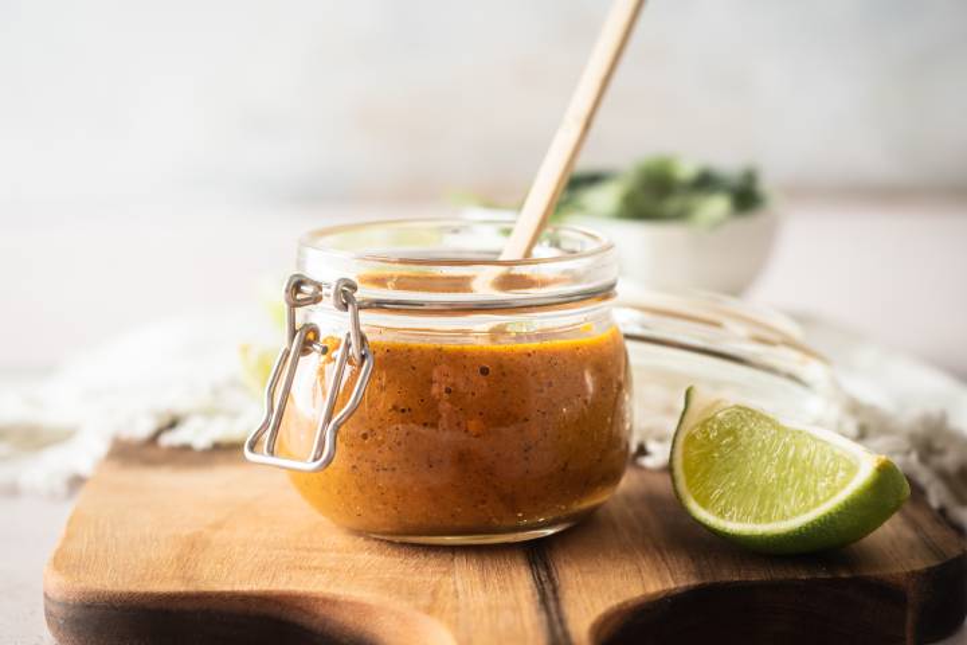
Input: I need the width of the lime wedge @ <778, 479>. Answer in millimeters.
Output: I'd say 32 mm.
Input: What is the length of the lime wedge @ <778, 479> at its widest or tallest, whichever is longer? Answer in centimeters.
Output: Somewhere around 5.9 cm.
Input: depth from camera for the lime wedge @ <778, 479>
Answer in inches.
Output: Depth: 18.7 in.
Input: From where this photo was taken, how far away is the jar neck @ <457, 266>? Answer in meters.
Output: It's 0.459 m away.
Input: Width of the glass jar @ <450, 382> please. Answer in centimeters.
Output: About 9.0 cm, judging by the image.
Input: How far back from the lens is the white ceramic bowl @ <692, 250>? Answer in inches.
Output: Estimated at 28.6 in.
